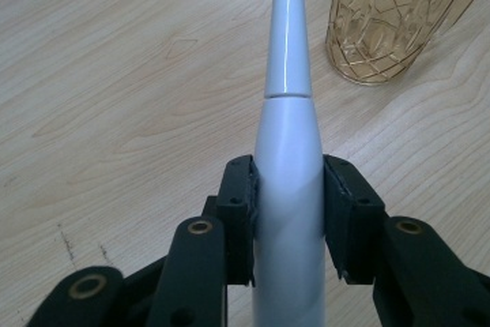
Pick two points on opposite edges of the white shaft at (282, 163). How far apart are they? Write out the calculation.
Physical size ~ 2.1 cm
Opposite edges: (256, 163), (321, 163)
Apparent size = 321 - 256 = 65 px
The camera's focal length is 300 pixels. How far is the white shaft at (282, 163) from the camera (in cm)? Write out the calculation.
Distance from the camera = focal length * physical size / apparent size = 300 * 2.1 / 65 = 9.7 cm
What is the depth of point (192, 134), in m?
0.23
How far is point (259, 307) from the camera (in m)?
0.10
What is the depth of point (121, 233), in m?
0.21
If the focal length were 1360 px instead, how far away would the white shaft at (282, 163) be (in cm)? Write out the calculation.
Distance from the camera = focal length * physical size / apparent size = 1360 * 2.1 / 65 = 43.9 cm
